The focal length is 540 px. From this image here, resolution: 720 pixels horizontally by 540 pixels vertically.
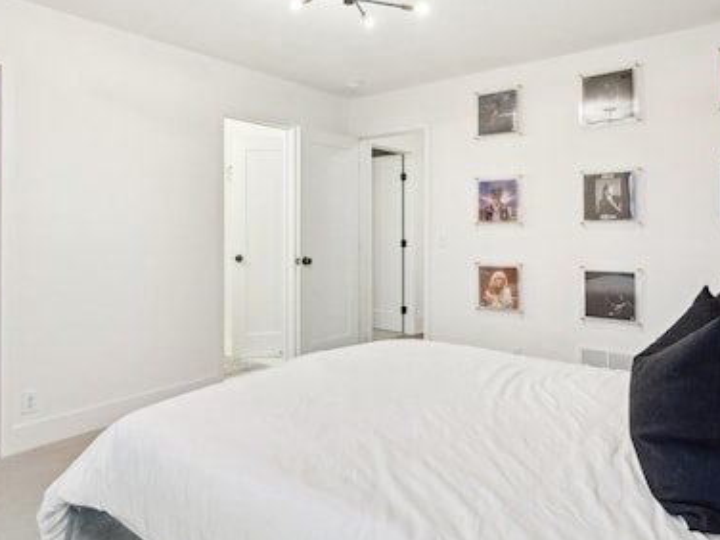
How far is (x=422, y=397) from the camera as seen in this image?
6.16ft

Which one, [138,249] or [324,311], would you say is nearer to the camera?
[138,249]

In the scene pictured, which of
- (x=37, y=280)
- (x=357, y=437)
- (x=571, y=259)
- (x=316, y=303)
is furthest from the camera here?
(x=316, y=303)

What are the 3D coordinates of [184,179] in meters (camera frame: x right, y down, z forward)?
(-1.27, -0.67, 3.96)

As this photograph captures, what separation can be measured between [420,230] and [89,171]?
4.19m

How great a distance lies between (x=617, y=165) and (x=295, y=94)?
8.94 feet

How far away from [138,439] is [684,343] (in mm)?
1421

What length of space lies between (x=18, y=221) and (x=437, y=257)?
3.10 meters

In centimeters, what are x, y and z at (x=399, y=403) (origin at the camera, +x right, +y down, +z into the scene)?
(13, 43, 182)

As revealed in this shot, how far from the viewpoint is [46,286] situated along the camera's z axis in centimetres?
330

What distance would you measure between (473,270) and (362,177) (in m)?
1.55

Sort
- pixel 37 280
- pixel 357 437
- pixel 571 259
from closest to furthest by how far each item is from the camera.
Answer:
pixel 357 437, pixel 37 280, pixel 571 259

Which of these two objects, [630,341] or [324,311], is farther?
[324,311]

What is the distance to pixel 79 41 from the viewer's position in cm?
334

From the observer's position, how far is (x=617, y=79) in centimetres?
370

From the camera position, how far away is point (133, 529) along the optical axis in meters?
1.52

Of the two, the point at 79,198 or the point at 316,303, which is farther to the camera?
the point at 316,303

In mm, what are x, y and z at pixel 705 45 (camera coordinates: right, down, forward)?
(2231, -1454, 3357)

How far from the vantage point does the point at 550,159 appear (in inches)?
159

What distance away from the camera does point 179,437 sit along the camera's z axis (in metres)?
1.53

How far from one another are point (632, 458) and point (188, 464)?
110cm

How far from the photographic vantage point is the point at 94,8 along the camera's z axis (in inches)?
125

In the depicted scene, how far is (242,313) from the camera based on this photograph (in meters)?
5.55
